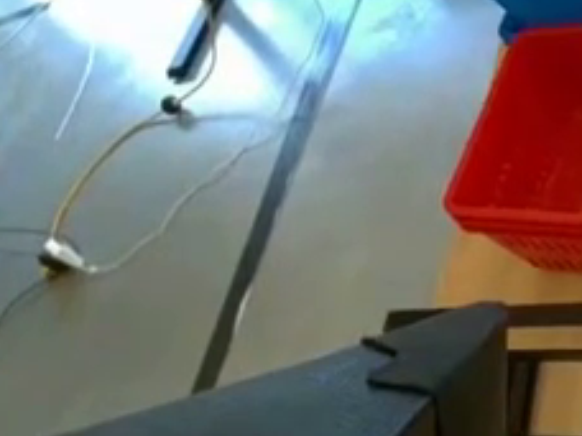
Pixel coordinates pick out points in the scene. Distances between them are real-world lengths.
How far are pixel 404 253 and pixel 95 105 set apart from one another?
176.5 centimetres

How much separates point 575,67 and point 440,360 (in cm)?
36.9

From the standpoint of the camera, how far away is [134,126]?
302.4 centimetres

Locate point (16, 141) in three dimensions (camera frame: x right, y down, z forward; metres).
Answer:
(-0.996, -0.292, 3.464)

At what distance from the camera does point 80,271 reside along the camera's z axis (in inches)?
104.21

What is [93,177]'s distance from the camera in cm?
296.8

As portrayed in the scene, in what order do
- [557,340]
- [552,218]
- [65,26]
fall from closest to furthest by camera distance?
[552,218] < [557,340] < [65,26]

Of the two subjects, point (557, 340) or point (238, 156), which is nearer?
point (557, 340)

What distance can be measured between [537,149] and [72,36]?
3.61 m

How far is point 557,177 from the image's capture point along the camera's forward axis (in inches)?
16.50

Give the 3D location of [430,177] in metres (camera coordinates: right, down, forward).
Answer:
(0.334, -0.098, 1.972)

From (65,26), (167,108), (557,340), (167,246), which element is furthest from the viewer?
(65,26)

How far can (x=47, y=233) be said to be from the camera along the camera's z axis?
9.553ft

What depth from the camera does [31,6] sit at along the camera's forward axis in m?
4.31

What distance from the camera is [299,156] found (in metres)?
2.35

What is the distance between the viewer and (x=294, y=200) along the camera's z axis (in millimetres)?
2246

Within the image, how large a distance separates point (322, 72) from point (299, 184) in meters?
0.45

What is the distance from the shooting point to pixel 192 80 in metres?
3.00

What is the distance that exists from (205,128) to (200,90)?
23.0 cm

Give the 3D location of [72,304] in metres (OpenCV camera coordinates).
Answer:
(-0.592, 0.245, 2.573)

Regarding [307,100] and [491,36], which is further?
[307,100]

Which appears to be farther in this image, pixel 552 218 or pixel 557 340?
pixel 557 340

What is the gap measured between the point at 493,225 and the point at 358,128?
191.7 centimetres
